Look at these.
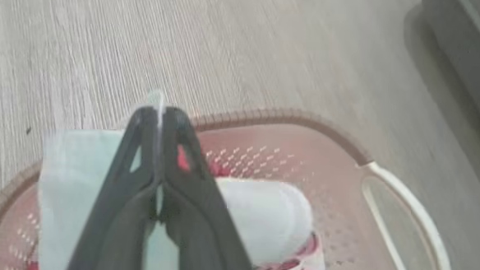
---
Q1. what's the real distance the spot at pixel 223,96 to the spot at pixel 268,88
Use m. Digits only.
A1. 0.064

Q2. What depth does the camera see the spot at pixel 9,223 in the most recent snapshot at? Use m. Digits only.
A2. 0.246

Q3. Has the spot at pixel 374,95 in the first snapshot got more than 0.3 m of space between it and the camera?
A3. yes

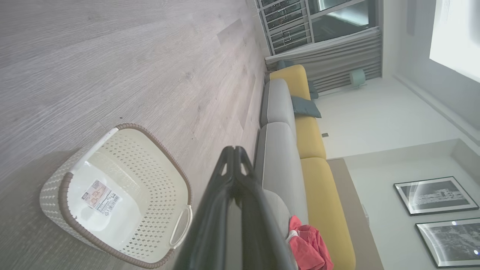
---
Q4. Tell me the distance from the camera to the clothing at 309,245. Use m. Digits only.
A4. 0.622

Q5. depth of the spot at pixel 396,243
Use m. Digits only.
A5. 1.918

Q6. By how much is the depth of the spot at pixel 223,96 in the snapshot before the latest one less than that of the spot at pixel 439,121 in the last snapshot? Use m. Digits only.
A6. 2.135

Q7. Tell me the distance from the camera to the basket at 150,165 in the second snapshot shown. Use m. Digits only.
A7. 0.510

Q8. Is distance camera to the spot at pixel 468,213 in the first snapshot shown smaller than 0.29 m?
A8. no

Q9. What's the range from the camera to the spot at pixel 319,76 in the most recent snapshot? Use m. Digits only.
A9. 4.215

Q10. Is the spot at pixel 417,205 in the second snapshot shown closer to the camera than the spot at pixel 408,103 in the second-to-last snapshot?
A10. no

